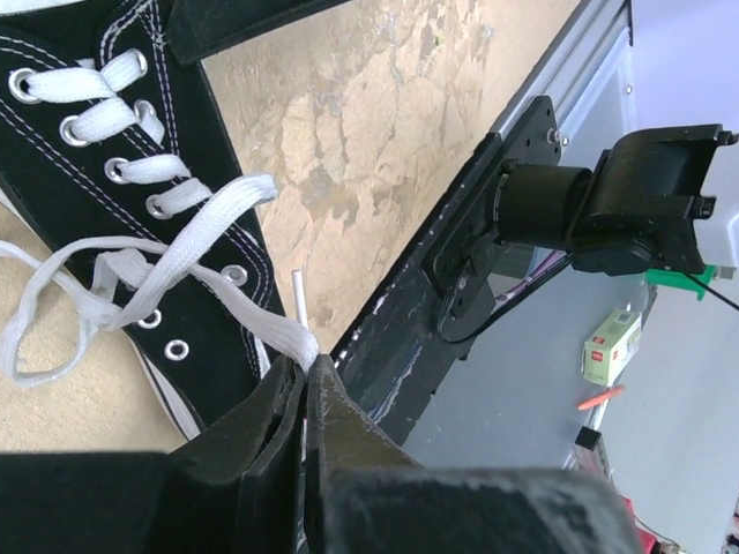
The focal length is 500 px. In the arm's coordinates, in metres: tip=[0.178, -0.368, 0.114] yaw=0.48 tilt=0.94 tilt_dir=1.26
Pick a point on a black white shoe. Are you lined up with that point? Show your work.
Black white shoe: at (54, 98)
Where the gripper would land if lowered straight down: (193, 316)
Error right in the picture ≈ -0.042 m
Error up in the picture ≈ 0.077 m
Picture right, in the arm's axes = (cos(yaw), sin(yaw)) = (cos(0.48), sin(0.48)) = (0.887, 0.462)
Picture up, in the arm's axes = (-sin(yaw), cos(yaw)) = (-0.462, 0.887)
Move = error right × picture right + error up × picture up = -0.042 × (0.887, 0.462) + 0.077 × (-0.462, 0.887) = (-0.073, 0.049) m
New position = tip + move = (0.178, -0.368) + (-0.073, 0.049) = (0.105, -0.319) m
Length of the move = √((-0.073)² + 0.049²) = 0.088 m
Lined up (within 0.02 m)? 0.088 ≥ 0.02, so no
